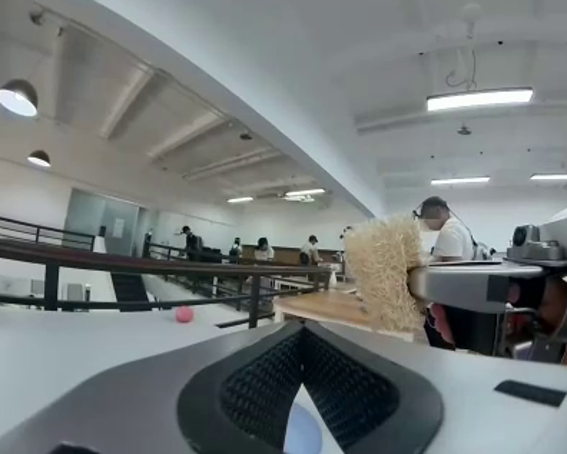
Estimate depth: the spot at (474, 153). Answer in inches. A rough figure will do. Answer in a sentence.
The estimated depth of the spot at (474, 153) from the camera is 141 in.

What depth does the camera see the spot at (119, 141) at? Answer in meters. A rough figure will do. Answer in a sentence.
In camera coordinates, the spot at (119, 141) has a depth of 5.23 m.

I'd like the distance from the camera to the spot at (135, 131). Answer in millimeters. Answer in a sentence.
The depth of the spot at (135, 131) is 4751 mm.

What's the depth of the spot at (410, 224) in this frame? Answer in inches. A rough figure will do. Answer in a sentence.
From the lens, the spot at (410, 224) is about 7 in away.

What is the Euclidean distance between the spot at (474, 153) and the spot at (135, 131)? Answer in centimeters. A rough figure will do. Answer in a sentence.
The distance separating the spot at (474, 153) and the spot at (135, 131) is roughly 813 cm.

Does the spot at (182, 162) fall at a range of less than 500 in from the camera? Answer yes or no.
Yes.

